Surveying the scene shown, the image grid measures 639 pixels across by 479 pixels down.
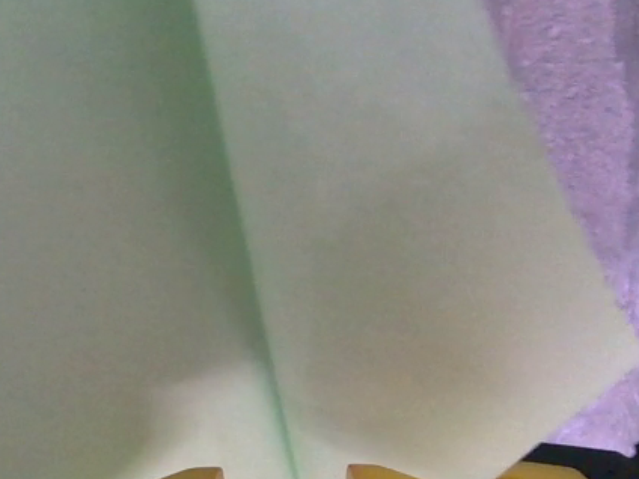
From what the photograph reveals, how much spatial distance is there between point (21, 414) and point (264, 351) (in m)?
0.044

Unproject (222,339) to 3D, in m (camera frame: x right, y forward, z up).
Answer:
(-0.017, 0.101, -0.017)

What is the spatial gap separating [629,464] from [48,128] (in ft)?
0.454

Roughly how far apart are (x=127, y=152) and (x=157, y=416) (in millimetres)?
44

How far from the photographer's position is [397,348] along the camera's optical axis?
11.7 centimetres

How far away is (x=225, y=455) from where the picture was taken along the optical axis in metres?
0.109

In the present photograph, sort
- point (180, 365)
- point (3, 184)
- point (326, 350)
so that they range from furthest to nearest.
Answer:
point (326, 350) → point (180, 365) → point (3, 184)

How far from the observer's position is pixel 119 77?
0.076 meters

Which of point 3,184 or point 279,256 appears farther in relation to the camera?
point 279,256

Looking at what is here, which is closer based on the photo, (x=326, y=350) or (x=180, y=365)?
(x=180, y=365)

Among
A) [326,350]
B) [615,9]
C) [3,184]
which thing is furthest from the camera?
[615,9]

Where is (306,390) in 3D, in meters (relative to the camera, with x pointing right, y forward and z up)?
(-0.003, 0.119, -0.031)

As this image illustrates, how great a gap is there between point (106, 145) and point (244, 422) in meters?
0.060

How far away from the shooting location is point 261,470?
118 mm

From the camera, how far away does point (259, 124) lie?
9.3cm

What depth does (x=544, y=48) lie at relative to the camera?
15.4 centimetres

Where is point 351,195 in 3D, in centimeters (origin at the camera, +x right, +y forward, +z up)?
(0.6, 10.9, 0.8)

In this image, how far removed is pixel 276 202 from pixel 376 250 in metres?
0.023

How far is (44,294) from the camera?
76 mm

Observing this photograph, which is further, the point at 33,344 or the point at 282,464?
the point at 282,464

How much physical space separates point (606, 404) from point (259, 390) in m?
0.252

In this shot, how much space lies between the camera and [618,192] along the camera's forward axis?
0.222m

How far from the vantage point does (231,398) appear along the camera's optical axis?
0.106m
